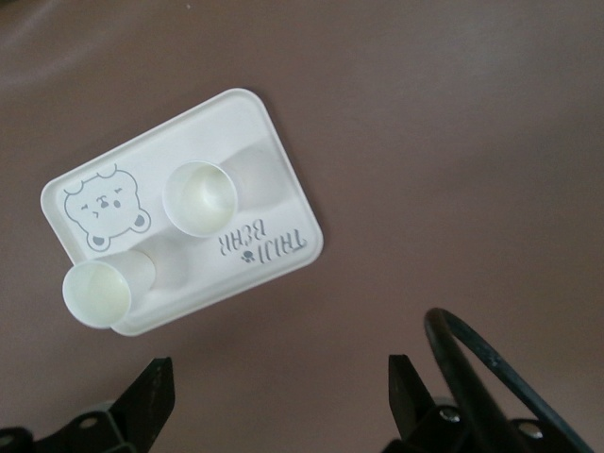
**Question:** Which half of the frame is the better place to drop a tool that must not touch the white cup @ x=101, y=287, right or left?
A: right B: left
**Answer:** A

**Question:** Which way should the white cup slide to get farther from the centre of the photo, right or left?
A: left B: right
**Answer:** A

